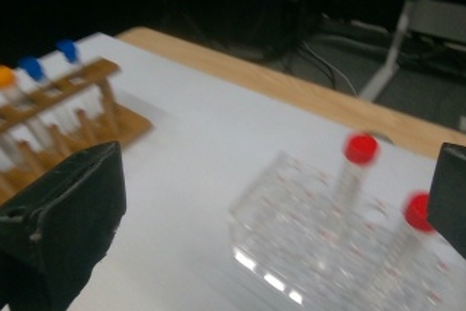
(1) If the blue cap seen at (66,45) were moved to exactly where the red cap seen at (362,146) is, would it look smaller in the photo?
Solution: no
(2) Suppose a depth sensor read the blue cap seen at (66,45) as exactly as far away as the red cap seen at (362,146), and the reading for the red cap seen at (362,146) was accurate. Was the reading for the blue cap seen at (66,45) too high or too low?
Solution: too low
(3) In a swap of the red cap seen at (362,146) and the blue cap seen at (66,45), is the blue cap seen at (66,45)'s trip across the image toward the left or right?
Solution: right
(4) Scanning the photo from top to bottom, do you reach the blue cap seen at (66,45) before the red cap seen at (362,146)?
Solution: yes
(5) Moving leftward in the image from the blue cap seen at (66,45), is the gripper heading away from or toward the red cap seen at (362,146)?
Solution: away from
